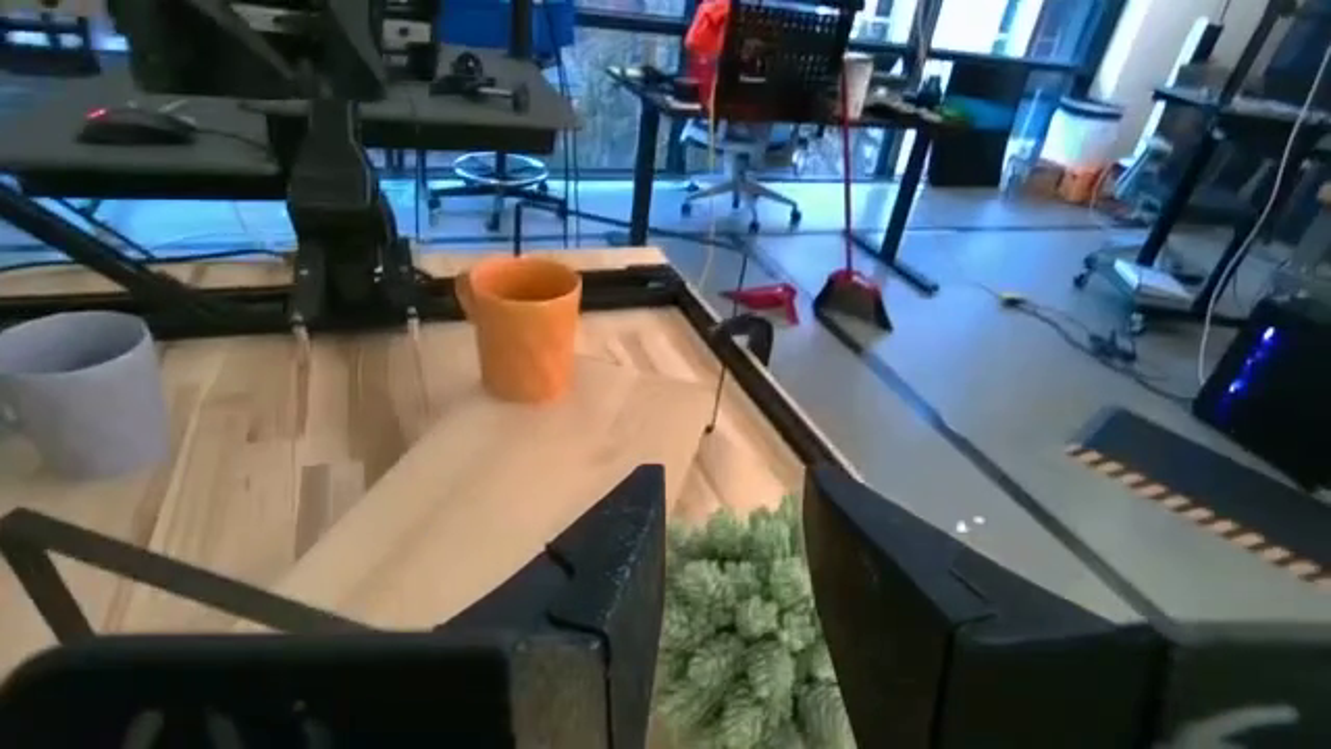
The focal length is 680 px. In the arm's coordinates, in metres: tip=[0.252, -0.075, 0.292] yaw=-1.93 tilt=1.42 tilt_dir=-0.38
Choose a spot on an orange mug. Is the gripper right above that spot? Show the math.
Orange mug: pixel (529, 340)
Spot straight below the gripper: below the image
Error right in the image ≈ -0.107 m
Error up in the image ≈ 0.381 m
Image right, in the arm's axes = (cos(yaw), sin(yaw)) = (cos(-1.93), sin(-1.93)) = (-0.352, -0.936)
Image up, in the arm's axes = (-sin(yaw), cos(yaw)) = (0.936, -0.352)
Move = error right × image right + error up × image up = -0.107 × (-0.352, -0.936) + 0.381 × (0.936, -0.352) = (0.394, -0.034) m
New position = tip + move = (0.252, -0.075) + (0.394, -0.034) = (0.646, -0.109) m
Distance to move = √(0.394² + (-0.034)²) = 0.395 m
Lined up (within 0.02 m)? 0.395 ≥ 0.02, so no
